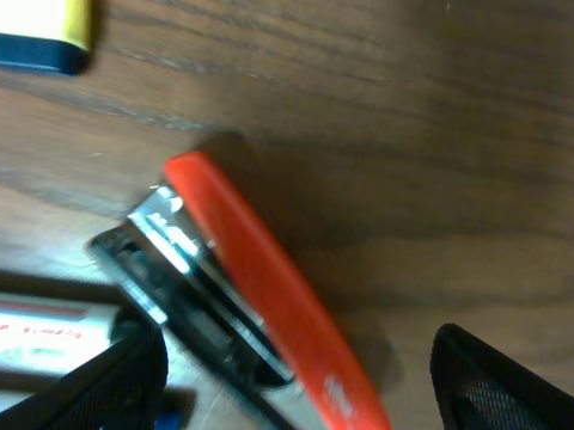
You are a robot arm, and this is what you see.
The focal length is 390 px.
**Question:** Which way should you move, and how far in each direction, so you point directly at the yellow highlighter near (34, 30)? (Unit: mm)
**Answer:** 68 mm left, then 73 mm up

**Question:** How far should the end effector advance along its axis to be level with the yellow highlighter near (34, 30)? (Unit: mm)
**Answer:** approx. 39 mm

